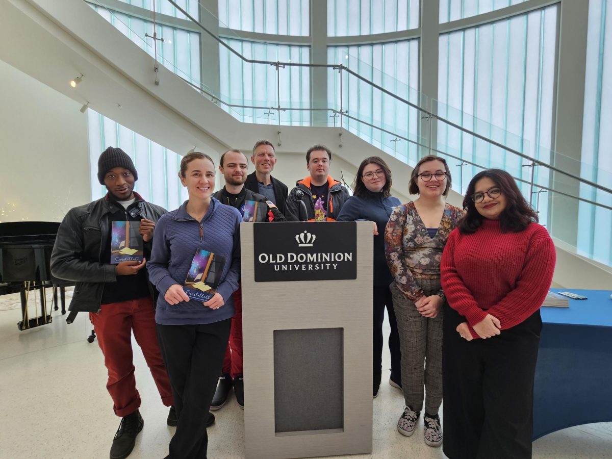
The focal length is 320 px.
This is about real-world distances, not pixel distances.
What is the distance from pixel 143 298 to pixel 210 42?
4562 millimetres

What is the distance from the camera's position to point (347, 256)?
5.06ft

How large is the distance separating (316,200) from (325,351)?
1.17 metres

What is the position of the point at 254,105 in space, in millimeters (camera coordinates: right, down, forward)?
(-778, -1877, 4785)

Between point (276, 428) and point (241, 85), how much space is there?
4.69 m

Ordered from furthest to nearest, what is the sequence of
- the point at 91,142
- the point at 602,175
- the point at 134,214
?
the point at 91,142
the point at 602,175
the point at 134,214

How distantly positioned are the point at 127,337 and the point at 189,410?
2.08ft

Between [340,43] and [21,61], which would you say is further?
[340,43]

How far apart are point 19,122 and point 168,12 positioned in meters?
3.66

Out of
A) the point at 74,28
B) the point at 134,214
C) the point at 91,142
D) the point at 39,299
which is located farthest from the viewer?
the point at 91,142

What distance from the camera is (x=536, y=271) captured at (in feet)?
4.14

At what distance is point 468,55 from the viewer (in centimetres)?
653

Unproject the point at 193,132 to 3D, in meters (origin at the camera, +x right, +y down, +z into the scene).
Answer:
(-1.59, -1.36, 4.43)

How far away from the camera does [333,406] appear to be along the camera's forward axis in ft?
5.26

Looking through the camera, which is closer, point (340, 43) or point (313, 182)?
point (313, 182)

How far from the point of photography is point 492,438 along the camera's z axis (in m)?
1.34

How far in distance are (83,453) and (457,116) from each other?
5691mm

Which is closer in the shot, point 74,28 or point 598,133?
point 74,28

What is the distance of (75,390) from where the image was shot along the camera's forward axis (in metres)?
2.34

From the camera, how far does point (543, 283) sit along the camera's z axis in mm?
1254

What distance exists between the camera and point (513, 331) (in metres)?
1.31

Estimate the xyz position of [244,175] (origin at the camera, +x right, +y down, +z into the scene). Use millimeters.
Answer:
(-422, -370, 2148)

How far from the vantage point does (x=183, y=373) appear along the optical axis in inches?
58.4
